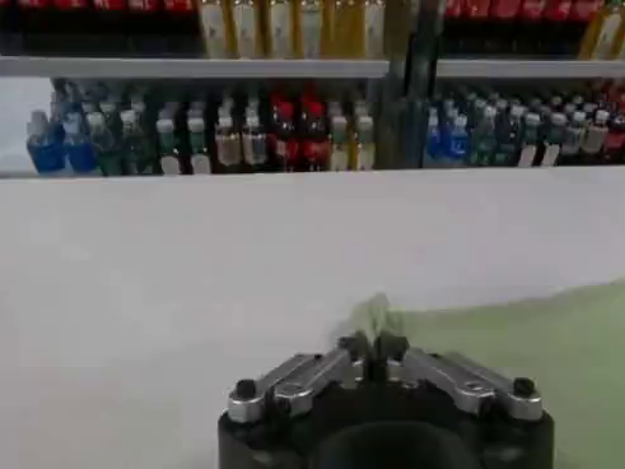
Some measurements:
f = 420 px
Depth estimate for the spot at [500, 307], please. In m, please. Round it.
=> 0.25 m.
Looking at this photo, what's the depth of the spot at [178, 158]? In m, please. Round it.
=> 1.11 m.
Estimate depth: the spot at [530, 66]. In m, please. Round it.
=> 1.03 m.
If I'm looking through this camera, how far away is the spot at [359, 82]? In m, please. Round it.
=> 1.23 m.
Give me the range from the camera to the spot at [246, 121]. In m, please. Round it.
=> 1.09 m.
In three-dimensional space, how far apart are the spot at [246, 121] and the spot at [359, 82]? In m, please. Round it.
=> 0.37 m.
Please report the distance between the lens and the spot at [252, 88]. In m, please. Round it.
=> 1.21 m.
